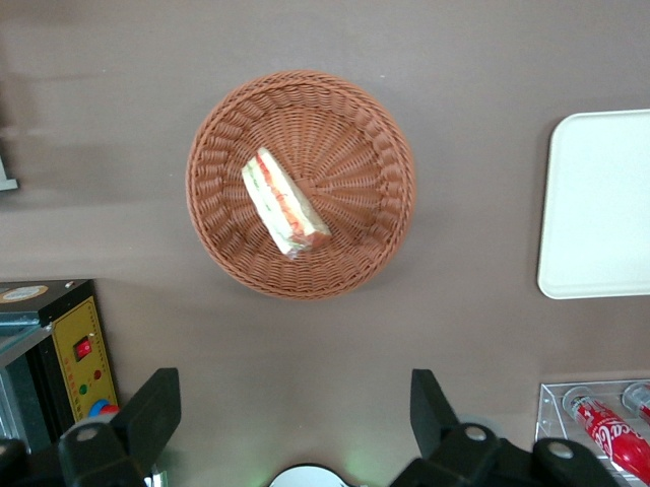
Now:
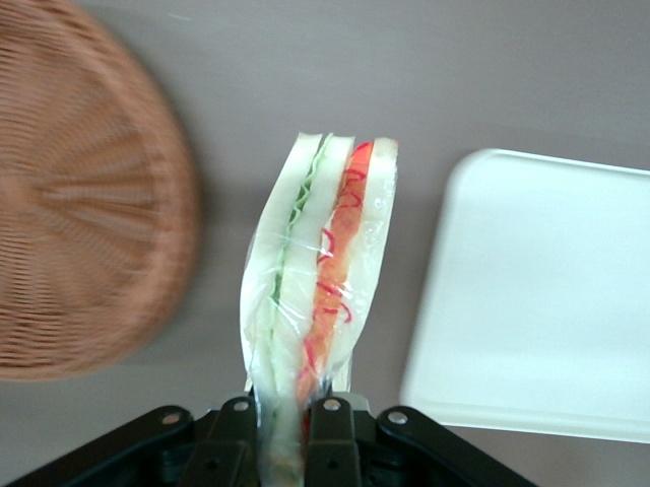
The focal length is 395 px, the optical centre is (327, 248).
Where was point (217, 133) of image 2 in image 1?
[408, 136]
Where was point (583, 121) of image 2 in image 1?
[629, 85]
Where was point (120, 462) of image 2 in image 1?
on the gripper
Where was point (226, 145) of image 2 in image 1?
[414, 142]
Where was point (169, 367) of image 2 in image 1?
[385, 288]
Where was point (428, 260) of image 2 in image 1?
[541, 190]
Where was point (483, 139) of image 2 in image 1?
[567, 109]
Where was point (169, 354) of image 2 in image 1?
[385, 279]
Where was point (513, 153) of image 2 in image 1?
[587, 114]
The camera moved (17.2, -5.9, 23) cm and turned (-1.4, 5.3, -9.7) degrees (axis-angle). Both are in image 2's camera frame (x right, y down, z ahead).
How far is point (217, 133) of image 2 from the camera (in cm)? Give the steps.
Match in image 1: (408, 136)
Lens distortion: small
Corrected for the turn = (408, 136) rotated by (1.4, -5.3, 9.7) degrees = (389, 140)
Shift in x = 389 - 217 = 172 px
Pixels from centre = 389 - 327 = 62 px
Depth = (focal length · move right - pixels from centre · move ahead) / shift = (395 · 17.2 - 62 · 23) / 172 = (6794 - 1426) / 172 = 5368 / 172 = 31.2 cm
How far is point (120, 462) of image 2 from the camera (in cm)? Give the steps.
Match in image 1: it moves with the camera, so can't triangulate
Depth ≈ 9.3 cm
